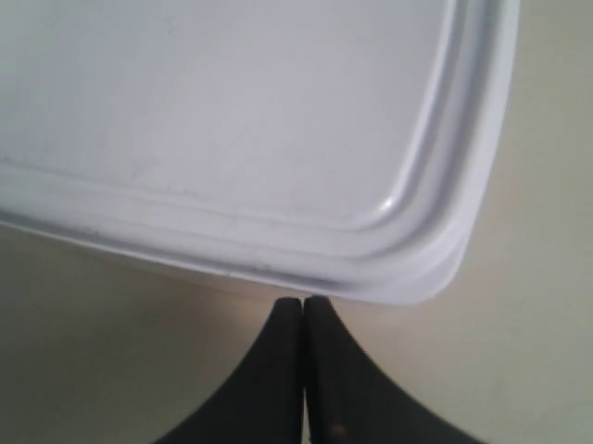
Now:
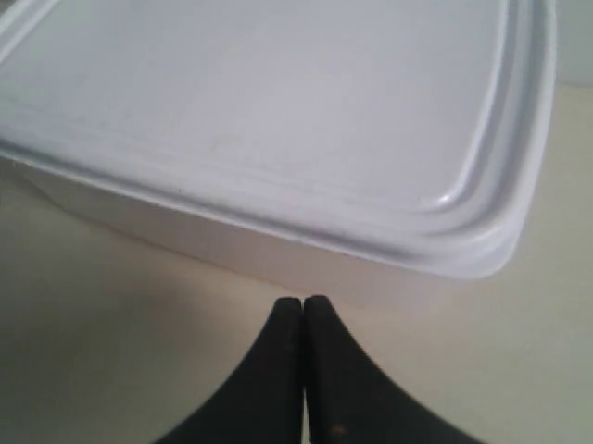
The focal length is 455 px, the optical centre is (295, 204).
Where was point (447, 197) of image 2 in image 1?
moved
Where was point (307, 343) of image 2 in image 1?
on the gripper
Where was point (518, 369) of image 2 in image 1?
out of view
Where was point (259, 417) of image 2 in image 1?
on the gripper
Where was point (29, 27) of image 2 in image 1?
out of view
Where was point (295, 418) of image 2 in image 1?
on the gripper
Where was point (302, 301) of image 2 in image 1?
on the gripper
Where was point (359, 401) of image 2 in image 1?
on the gripper
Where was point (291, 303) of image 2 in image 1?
on the gripper
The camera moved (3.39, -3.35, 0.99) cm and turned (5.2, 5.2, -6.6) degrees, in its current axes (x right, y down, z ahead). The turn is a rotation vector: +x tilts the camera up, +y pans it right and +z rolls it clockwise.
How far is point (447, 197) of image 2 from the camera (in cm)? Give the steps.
Same point in image 1: it moved, so can't triangulate
Depth ≈ 11.5 cm
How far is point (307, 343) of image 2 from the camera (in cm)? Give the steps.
Same point in image 1: it moves with the camera, so can't triangulate
Depth ≈ 9.8 cm
